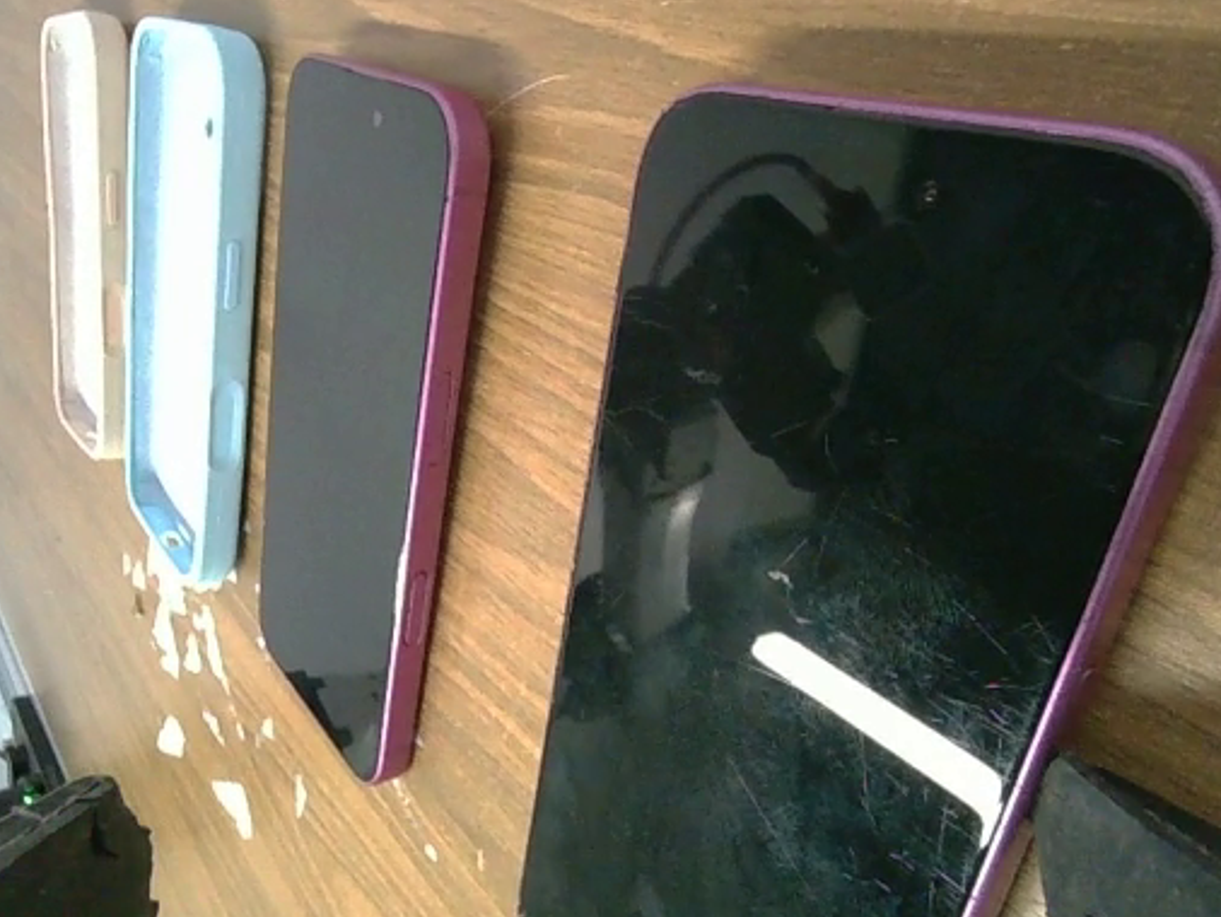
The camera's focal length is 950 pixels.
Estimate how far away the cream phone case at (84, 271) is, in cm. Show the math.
Physical span ≈ 15.4 cm
Opposite edges: (84, 10), (84, 447)
Apparent span = 447 - 10 = 437 px
Distance = focal length · physical span / apparent span = 950 · 15.4 / 437 = 33.5 cm
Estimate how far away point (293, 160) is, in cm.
19.9
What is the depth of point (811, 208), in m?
0.10
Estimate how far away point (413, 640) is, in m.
0.19
